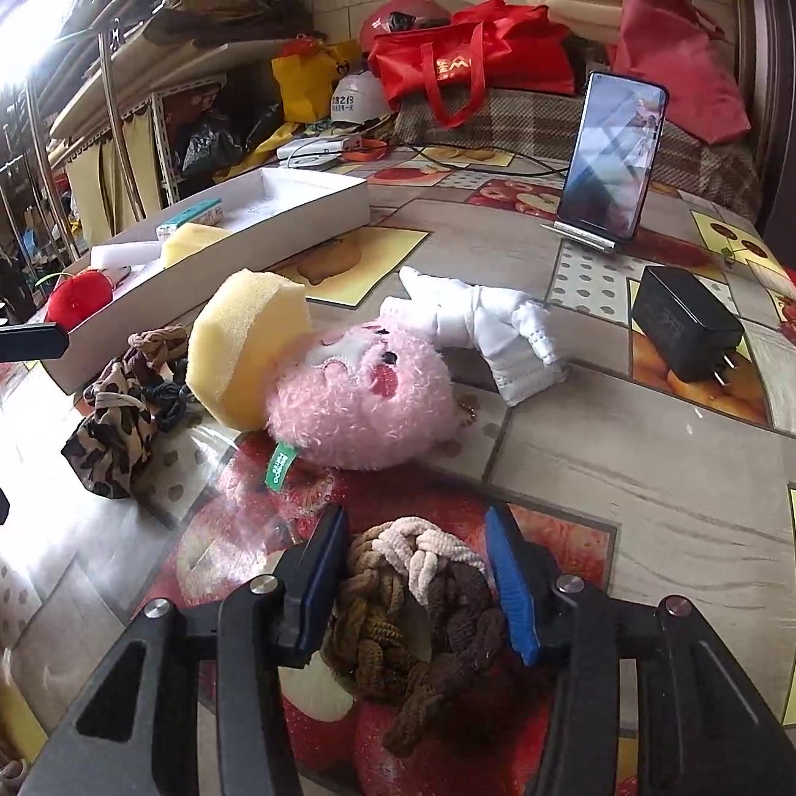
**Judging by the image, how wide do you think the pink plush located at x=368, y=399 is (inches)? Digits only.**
2.6

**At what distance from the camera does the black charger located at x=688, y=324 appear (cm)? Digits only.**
15.3

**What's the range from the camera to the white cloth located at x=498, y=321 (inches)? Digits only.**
5.7

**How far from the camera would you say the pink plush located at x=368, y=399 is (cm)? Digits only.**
12.0

